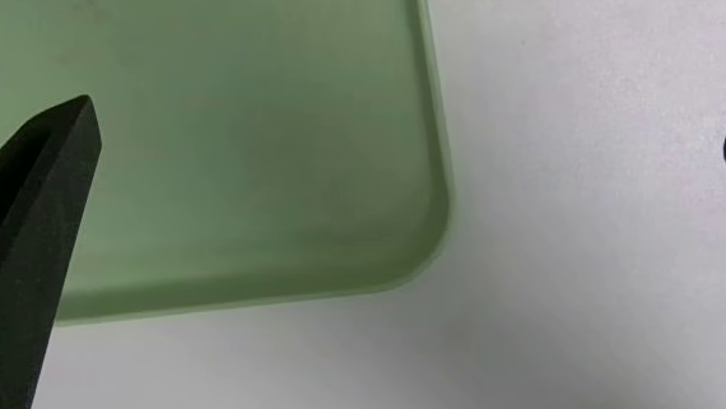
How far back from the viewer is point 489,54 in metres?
0.265

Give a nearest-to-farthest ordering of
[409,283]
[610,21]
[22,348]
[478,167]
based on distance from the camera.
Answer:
[22,348], [610,21], [478,167], [409,283]

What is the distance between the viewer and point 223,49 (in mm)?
268

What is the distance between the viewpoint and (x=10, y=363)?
0.088m

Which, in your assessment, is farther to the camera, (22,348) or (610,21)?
(610,21)

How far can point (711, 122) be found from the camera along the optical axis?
27.0 centimetres

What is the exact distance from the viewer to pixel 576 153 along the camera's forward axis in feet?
0.912

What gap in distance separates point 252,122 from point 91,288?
95 millimetres

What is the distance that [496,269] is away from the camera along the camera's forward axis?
11.78 inches

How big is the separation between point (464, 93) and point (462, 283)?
0.236 ft

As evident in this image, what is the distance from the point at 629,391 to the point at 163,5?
220 mm

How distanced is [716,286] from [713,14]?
97 mm

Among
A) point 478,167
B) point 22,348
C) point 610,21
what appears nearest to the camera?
point 22,348

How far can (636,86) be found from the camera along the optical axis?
26.7 centimetres

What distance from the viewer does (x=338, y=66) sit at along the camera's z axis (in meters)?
0.269

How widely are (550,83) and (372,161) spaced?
6.4 cm

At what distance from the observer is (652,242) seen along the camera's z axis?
0.290 m

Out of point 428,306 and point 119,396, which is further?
point 119,396

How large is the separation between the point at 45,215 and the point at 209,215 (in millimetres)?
198

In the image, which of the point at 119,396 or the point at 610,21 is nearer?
the point at 610,21

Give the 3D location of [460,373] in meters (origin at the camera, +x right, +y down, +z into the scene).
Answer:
(0.037, 0.064, 0.320)

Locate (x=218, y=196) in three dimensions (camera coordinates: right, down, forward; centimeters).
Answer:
(-5.1, -0.3, 29.2)

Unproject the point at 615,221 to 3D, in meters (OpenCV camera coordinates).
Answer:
(0.087, 0.005, 0.288)
